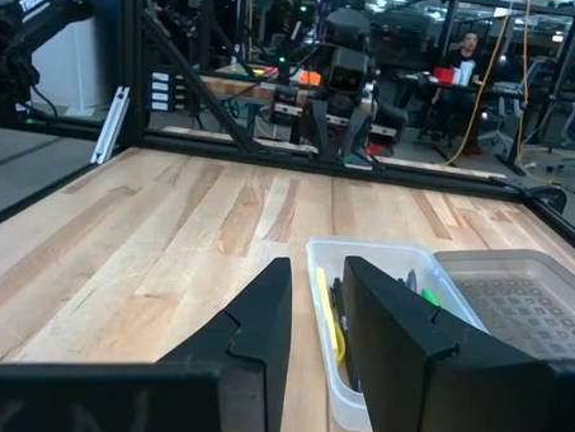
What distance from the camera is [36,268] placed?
1.269 ft

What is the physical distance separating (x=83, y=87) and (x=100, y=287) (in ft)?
12.56

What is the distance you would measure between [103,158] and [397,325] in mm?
687

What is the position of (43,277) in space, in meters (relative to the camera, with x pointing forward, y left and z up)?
(0.374, 0.222, -0.056)

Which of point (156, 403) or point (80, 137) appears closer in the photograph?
point (156, 403)

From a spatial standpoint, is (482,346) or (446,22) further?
(446,22)

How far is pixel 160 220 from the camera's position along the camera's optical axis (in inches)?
20.06

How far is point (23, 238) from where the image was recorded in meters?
0.43

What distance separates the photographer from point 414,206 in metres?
0.66

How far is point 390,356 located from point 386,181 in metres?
0.70

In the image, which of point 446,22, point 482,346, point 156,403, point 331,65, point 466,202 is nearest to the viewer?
point 156,403

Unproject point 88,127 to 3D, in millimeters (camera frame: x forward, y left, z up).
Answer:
(770, 374, 166)

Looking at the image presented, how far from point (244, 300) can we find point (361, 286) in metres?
0.03

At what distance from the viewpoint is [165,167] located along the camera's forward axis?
2.245ft

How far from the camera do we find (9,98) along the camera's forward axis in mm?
759

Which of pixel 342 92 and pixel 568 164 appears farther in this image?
pixel 568 164

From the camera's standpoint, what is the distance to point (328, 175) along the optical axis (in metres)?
0.75

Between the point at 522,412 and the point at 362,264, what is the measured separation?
0.06m

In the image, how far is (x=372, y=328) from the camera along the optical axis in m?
0.09

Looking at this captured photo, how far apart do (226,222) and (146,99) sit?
14.39 inches

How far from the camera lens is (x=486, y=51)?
373.4 centimetres

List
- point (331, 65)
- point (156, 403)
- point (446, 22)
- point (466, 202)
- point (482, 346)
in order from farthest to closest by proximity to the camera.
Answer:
1. point (446, 22)
2. point (466, 202)
3. point (331, 65)
4. point (482, 346)
5. point (156, 403)

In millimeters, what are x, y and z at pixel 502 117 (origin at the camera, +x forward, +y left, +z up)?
(3906, -2048, 939)
